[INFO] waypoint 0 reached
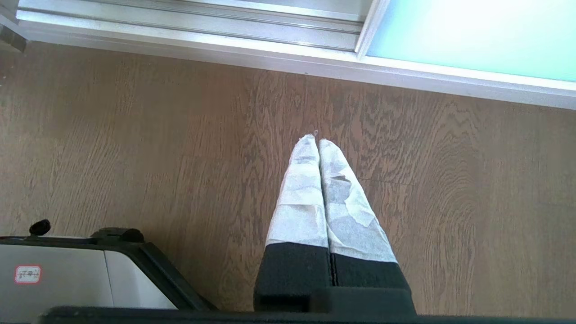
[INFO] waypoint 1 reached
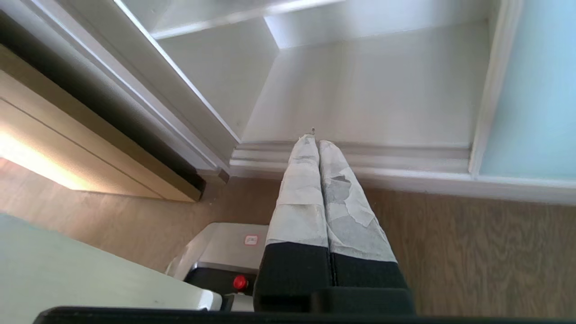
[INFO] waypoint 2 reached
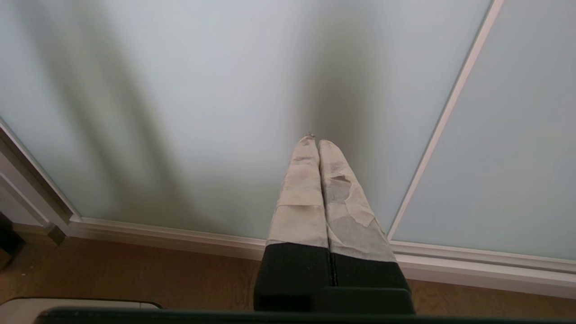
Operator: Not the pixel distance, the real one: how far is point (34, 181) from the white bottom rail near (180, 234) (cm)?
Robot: Roughly 36.4 centimetres
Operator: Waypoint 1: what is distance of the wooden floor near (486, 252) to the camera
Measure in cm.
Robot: Roughly 65.2 centimetres
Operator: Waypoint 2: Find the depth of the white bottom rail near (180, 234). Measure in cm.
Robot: Roughly 77.4 centimetres
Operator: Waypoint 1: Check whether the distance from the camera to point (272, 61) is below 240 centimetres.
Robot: Yep
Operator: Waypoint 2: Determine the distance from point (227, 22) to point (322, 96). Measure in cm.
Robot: Roughly 16.7 centimetres
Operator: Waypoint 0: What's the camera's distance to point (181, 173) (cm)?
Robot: Roughly 62.5 centimetres
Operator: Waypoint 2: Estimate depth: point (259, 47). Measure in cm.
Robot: Roughly 39.7 centimetres
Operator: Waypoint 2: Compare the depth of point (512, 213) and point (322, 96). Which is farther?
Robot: Point (512, 213)
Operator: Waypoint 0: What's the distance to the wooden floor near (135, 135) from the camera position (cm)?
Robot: Roughly 63.7 centimetres
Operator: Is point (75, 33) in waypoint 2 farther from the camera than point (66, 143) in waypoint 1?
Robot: Nope
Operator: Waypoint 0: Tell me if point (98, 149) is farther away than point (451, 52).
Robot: Yep
